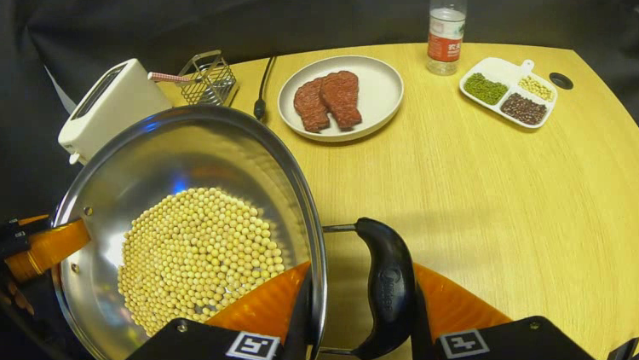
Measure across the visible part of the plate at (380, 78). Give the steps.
Actual size ≈ 20.9 cm
Edge pixels: (279, 98), (402, 98)
Size in the image = 402 - 279 = 123 px
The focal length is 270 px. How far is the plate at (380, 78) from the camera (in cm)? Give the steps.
Depth = focal length * actual size / size in the image = 270 * 20.9 / 123 = 45.9 cm
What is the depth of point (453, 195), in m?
0.327
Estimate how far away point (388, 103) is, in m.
0.434
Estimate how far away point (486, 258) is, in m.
0.267
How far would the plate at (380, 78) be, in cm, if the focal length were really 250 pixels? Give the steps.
Depth = focal length * actual size / size in the image = 250 * 20.9 / 123 = 42.5 cm
